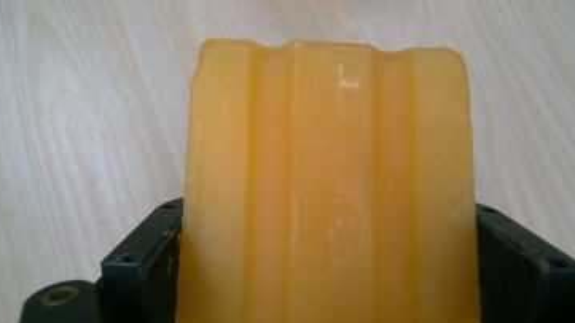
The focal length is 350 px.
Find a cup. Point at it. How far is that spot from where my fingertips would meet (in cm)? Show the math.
Where the fingertips would meet: at (315, 210), depth ~ 11.2 cm
Cup: at (330, 221), depth ~ 7.7 cm
Forward = object depth - fingertip depth = 7.7 - 11.2 = -3.5 cm
Right of the fingertips ~ 0.1 cm
Down from the fingertips ~ 0.0 cm
Distance = sqrt(forward**2 + right**2 + down**2) = sqrt((-3.5)**2 + 0.1**2 + 0.0**2) = 3.5 cm
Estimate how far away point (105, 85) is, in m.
0.163
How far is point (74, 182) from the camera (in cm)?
15.5
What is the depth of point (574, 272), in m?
0.061
